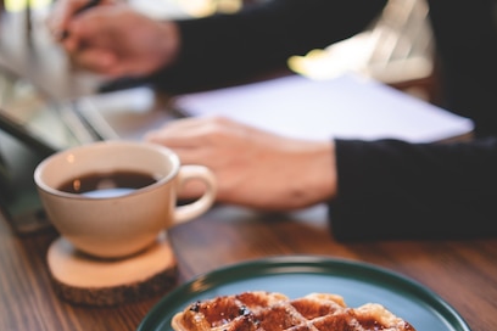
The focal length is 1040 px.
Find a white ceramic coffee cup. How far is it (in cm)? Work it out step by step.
Pixel: (127, 208)
Endpoints: (42, 198), (215, 194)
Size in pixels = sqrt((215 - 42)^2 + (198 - 194)^2) = 173 px
Physical size ≈ 12.0 cm
Depth = focal length * physical size / size in pixels = 1040 * 12.0 / 173 = 72.1 cm
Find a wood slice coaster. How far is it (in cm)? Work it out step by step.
Pixel: (111, 274)
Endpoints: (50, 274), (176, 273)
Size in pixels = sqrt((176 - 50)^2 + (274 - 273)^2) = 126 px
Physical size ≈ 8.7 cm
Depth = focal length * physical size / size in pixels = 1040 * 8.7 / 126 = 71.8 cm
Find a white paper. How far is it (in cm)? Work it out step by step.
Pixel: (329, 110)
Endpoints: (176, 97), (470, 122)
Size in pixels = sqrt((470 - 176)^2 + (122 - 97)^2) = 295 px
Physical size ≈ 28.1 cm
Depth = focal length * physical size / size in pixels = 1040 * 28.1 / 295 = 99.1 cm
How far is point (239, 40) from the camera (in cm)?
113.7
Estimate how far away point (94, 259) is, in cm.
74.0
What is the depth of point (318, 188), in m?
0.800
